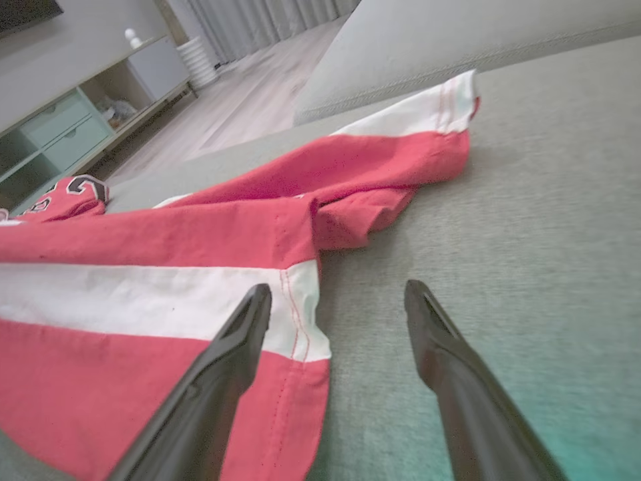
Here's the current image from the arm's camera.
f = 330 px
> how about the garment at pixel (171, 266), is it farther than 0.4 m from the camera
nope
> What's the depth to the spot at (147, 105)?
Depth: 2.558 m.
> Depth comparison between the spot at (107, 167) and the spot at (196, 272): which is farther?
Looks like the spot at (107, 167).
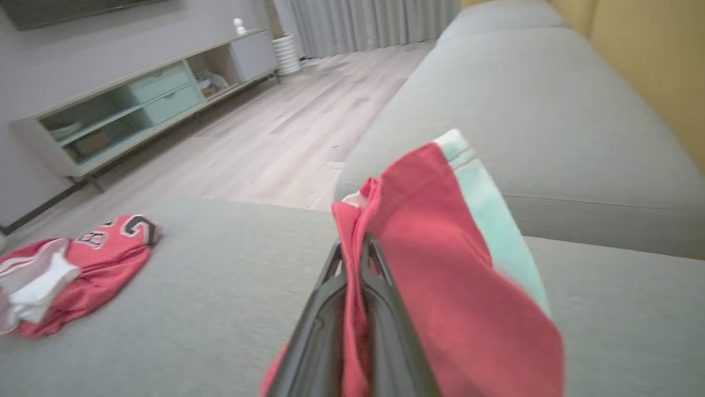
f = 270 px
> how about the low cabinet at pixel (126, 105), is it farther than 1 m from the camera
yep
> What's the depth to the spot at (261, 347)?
Depth: 0.226 m.
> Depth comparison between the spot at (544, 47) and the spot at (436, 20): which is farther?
Looks like the spot at (436, 20).
